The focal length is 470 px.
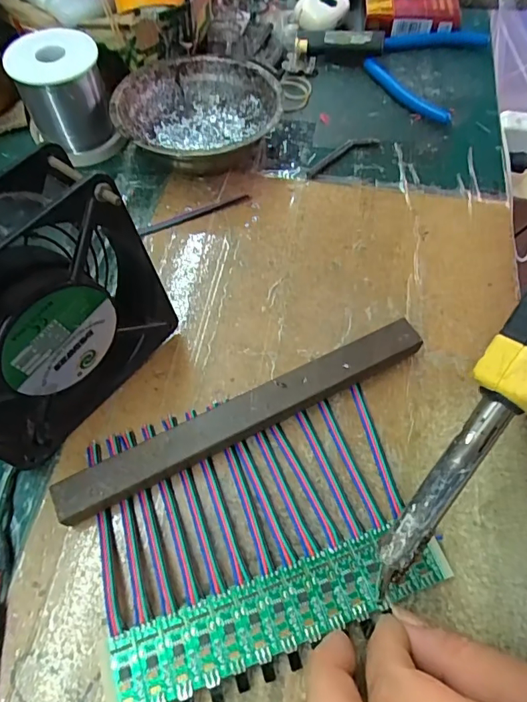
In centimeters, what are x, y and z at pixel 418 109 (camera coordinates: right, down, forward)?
(13.4, -20.9, 40.6)

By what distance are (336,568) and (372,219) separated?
0.785 feet

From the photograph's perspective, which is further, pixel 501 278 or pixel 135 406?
pixel 501 278

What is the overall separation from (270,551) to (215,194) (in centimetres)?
25.4

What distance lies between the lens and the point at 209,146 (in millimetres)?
381

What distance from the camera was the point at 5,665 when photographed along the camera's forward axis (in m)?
0.214

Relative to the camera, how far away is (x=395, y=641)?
189mm

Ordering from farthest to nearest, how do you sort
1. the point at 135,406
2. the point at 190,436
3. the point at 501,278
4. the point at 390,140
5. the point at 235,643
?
the point at 390,140 → the point at 501,278 → the point at 135,406 → the point at 190,436 → the point at 235,643

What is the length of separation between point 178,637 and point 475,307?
0.257m

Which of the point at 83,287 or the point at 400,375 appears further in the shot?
the point at 400,375

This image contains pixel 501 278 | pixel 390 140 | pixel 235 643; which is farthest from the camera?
pixel 390 140

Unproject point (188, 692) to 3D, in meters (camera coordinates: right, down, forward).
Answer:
(-0.032, 0.146, 0.202)

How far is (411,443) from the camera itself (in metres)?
0.263

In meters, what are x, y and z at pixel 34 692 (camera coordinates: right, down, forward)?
(-0.102, 0.151, 0.208)

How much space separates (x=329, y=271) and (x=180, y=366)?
12.1 centimetres

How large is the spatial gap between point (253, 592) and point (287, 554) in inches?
0.91

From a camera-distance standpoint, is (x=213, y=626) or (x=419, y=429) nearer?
(x=213, y=626)

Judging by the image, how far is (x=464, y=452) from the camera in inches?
7.78

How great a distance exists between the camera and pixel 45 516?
0.803 ft

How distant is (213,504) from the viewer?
24.7cm

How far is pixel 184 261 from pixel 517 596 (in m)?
0.271

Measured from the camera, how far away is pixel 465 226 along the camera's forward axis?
34.6 centimetres

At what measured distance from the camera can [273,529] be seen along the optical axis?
23.8 cm
